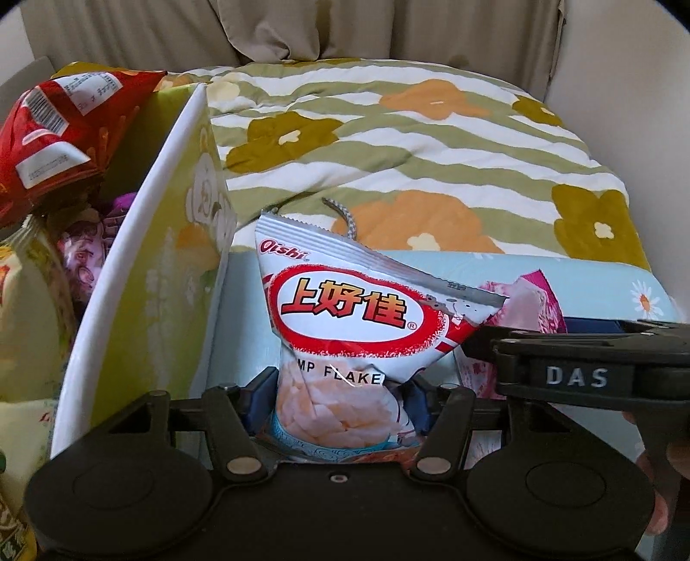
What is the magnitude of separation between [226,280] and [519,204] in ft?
1.746

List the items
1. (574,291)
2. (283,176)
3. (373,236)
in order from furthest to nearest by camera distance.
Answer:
(283,176) > (373,236) > (574,291)

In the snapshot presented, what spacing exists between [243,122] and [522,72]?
3.615ft

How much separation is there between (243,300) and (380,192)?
1.260 ft

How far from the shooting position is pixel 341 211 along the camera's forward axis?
49.4cm

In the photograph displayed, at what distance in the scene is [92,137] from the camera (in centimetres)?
12.0

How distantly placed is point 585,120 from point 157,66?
163.1 centimetres

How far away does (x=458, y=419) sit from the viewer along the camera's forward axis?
0.079 metres

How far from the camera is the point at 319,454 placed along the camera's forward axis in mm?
111

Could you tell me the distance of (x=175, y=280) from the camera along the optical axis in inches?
5.00

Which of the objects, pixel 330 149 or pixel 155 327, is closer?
pixel 155 327

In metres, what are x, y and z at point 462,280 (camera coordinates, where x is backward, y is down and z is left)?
(-0.213, -0.013, -0.086)

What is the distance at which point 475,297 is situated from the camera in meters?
0.121

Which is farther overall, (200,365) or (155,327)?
(200,365)

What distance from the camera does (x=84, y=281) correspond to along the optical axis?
124 mm

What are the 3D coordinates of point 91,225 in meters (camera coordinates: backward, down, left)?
(-0.133, -0.040, 0.135)

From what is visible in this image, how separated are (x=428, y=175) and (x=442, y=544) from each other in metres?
0.604

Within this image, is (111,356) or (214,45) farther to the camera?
(214,45)

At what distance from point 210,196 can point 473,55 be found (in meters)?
1.249

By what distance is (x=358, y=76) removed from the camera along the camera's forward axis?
0.733 m

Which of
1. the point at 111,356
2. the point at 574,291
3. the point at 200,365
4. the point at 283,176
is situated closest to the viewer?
the point at 111,356

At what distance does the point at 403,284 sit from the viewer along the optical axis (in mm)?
123

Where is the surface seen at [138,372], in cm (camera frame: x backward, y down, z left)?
(-9.3, 2.5, 6.9)
